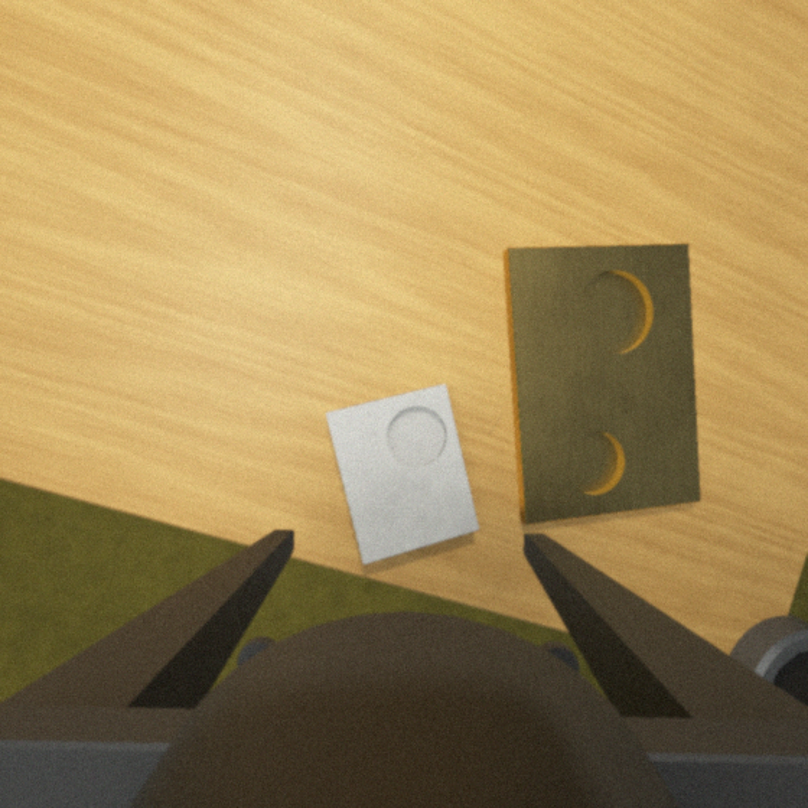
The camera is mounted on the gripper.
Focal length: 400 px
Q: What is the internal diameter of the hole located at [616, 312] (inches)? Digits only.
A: 2
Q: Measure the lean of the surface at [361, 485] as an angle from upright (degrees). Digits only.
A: 90
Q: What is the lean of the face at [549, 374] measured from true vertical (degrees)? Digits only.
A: 90
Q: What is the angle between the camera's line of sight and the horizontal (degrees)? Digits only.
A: 81
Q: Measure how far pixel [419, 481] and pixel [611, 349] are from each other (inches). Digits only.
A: 6
